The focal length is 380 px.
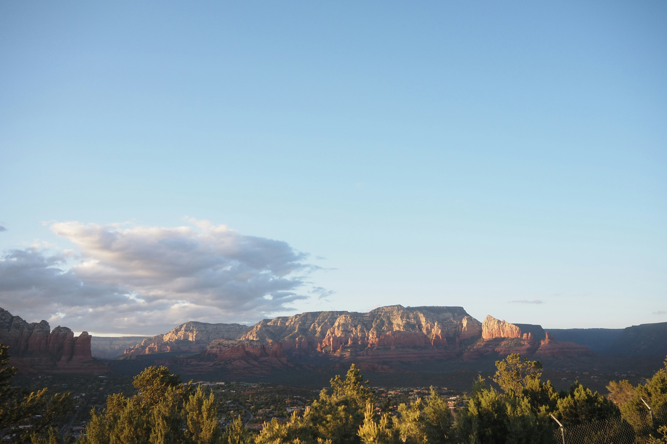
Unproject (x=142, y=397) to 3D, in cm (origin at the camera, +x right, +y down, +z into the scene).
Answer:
(-2024, 1856, 4066)

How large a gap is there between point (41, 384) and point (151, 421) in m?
72.5

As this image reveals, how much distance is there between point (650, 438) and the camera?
19.3m

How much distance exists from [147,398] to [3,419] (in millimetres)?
15130

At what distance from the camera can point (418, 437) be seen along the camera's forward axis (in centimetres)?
1822

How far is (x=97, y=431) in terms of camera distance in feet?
70.1

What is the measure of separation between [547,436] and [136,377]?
41.9 m

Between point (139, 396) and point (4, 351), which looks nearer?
point (4, 351)

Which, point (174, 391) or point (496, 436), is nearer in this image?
point (496, 436)

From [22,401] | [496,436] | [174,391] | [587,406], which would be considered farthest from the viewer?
[174,391]

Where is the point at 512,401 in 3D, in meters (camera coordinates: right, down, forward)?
(10.59, 10.63, 22.73)

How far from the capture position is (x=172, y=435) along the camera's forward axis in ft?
67.8

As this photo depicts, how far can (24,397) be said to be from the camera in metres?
30.7

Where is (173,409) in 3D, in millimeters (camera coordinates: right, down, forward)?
(-11092, 13033, 26641)

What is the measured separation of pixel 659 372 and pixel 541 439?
17437 mm

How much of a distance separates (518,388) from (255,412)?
36.2 metres

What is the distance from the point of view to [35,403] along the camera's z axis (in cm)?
2870

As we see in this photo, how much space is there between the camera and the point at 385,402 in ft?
135

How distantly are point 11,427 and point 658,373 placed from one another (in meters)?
48.4

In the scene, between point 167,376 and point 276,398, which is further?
point 276,398

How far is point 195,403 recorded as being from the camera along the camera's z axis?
2275 centimetres

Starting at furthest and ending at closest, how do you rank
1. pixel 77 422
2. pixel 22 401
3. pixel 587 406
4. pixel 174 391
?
pixel 77 422, pixel 174 391, pixel 22 401, pixel 587 406

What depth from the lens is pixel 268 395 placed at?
2768 inches
